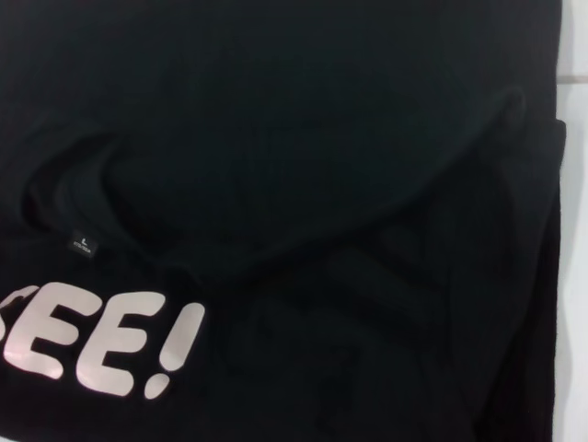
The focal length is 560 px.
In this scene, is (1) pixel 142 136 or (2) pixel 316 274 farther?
(1) pixel 142 136

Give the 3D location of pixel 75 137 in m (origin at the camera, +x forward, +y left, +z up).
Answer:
(0.392, 0.151, 0.058)

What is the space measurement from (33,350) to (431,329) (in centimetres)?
20.7

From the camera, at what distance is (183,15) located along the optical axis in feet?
1.40

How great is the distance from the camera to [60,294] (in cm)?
31.9

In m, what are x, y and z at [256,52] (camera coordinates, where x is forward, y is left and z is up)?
(0.376, 0.025, 0.113)

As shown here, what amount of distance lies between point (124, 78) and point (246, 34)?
96mm

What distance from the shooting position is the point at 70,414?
0.919 feet

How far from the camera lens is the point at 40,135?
1.331ft

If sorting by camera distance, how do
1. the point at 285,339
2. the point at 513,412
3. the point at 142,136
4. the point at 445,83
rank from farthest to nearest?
the point at 142,136 → the point at 445,83 → the point at 285,339 → the point at 513,412

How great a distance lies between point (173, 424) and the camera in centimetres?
26.0

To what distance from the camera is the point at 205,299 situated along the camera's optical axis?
28.8 cm

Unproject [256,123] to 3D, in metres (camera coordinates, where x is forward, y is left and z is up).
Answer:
(0.342, 0.023, 0.060)

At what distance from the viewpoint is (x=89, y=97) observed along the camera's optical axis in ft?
1.35

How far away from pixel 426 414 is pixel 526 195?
0.359 ft

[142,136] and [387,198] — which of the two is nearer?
[387,198]

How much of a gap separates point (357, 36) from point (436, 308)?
0.618 feet

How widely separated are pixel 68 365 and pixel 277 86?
202 mm

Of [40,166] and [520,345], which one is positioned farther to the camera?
[40,166]

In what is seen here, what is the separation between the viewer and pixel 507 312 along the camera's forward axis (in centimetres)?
23.6

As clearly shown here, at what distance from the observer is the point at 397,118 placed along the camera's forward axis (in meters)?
0.31

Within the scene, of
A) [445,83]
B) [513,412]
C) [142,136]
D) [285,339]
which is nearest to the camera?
[513,412]

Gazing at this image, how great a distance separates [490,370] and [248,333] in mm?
110
